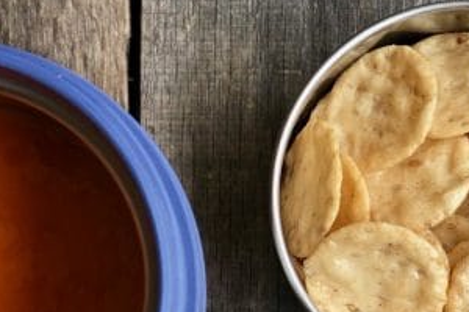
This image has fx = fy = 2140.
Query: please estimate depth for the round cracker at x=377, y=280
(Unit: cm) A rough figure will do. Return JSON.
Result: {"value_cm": 54}
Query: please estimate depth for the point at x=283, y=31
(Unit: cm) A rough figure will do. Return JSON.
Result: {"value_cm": 56}
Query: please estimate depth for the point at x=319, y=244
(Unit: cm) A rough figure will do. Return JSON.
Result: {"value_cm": 54}
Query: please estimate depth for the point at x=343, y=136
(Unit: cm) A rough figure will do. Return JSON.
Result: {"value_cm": 54}
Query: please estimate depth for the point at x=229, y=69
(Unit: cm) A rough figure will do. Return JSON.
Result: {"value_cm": 56}
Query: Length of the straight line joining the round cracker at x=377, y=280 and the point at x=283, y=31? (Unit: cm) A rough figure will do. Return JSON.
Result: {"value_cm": 7}
